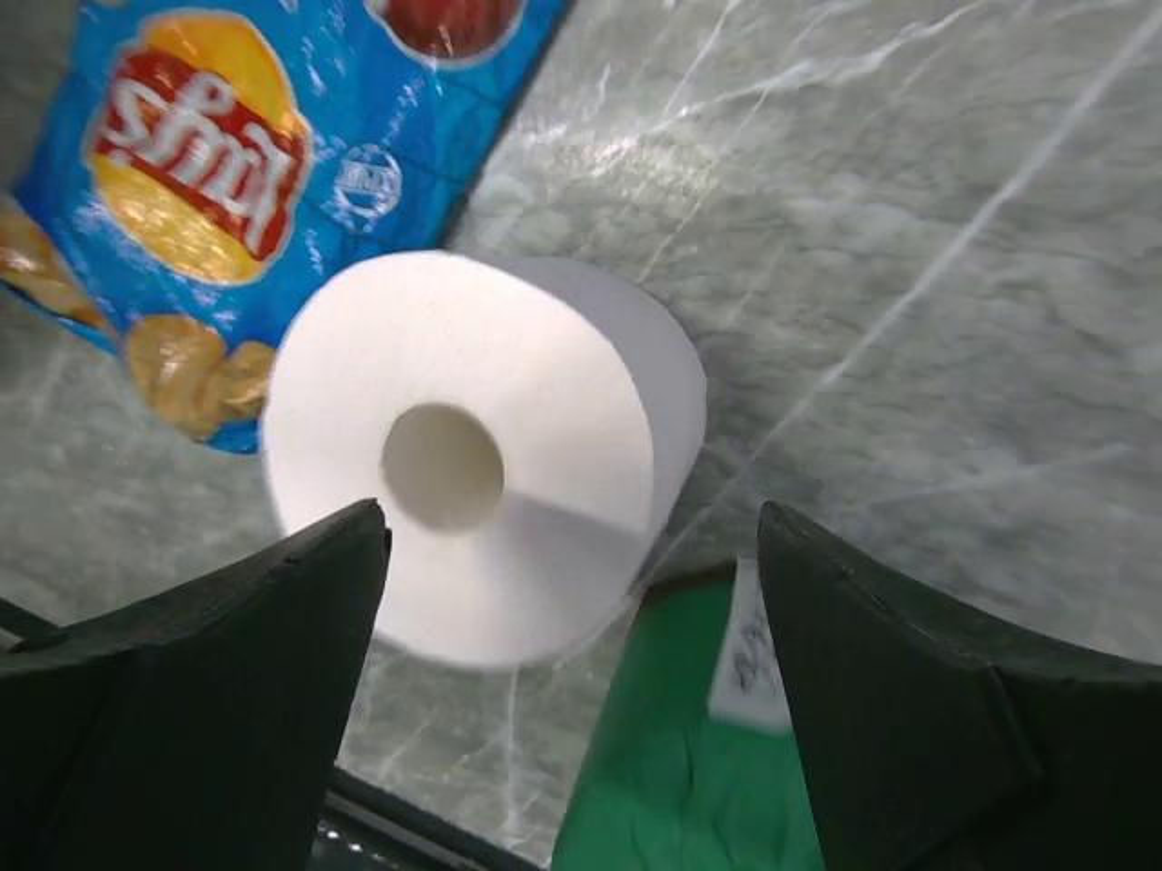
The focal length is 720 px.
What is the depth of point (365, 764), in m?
0.348
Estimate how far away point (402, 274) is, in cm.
17.2
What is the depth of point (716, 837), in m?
0.171
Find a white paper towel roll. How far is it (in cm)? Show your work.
Position in the image: (482, 454)
Edges: (280, 352), (656, 533)
Size in the image = sqrt((656 - 280)^2 + (533 - 352)^2) = 417 px
Physical size: about 10.9 cm
Distance from the camera = focal length * physical size / size in the image = 720 * 10.9 / 417 = 18.8 cm
